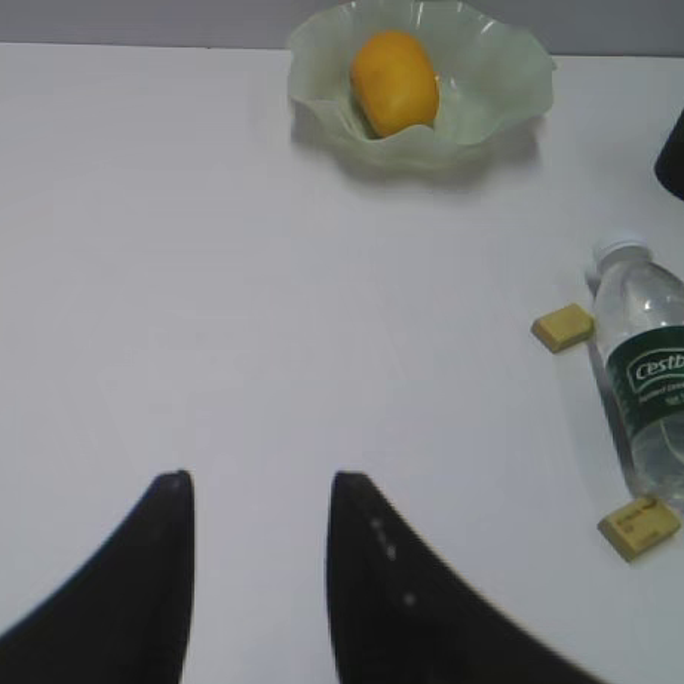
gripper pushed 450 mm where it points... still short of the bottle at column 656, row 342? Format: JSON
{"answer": false}
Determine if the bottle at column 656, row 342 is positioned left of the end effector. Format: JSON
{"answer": false}
